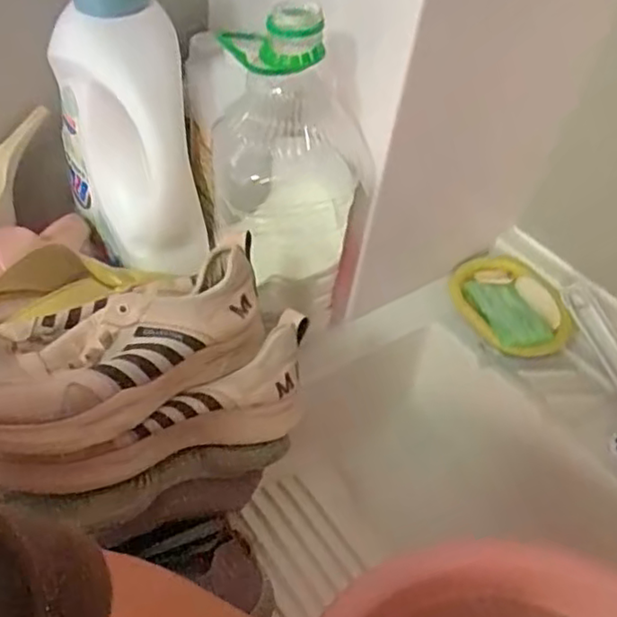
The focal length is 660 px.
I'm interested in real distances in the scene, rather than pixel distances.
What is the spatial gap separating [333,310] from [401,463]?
6.98 inches

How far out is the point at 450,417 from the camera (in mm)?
691

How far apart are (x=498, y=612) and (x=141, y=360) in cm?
35.2

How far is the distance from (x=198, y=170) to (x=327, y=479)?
354 millimetres

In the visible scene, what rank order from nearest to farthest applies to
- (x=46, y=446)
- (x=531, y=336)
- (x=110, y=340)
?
(x=46, y=446) → (x=110, y=340) → (x=531, y=336)

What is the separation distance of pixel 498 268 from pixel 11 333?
0.53 m

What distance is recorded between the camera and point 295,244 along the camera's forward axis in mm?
594

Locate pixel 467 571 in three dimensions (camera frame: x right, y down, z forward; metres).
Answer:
(0.129, 0.216, 0.534)

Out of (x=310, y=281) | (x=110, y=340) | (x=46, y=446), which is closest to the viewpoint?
(x=46, y=446)

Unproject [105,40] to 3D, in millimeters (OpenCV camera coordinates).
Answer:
(-168, -213, 557)

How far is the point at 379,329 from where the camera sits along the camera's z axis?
717 mm

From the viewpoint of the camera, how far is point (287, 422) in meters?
0.52

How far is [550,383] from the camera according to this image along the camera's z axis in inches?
28.40

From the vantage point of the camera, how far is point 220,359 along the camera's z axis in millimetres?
488

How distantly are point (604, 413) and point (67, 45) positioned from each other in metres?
0.61

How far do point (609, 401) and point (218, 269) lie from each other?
443 mm

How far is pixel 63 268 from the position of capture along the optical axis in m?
0.54

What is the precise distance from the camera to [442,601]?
1.747ft

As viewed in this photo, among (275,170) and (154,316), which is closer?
(154,316)

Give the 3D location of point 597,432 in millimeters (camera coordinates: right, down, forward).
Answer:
(288, 130, 705)

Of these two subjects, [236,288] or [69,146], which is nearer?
[236,288]

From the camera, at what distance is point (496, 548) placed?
0.54 metres
